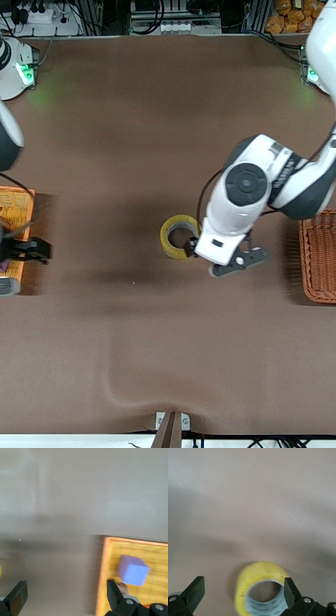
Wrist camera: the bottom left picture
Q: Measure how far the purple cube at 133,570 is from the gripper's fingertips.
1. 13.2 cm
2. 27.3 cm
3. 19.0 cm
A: 2
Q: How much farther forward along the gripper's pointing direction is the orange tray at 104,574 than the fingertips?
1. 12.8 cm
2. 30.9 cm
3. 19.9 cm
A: 3
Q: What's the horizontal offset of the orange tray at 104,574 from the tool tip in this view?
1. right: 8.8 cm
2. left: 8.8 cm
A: 1
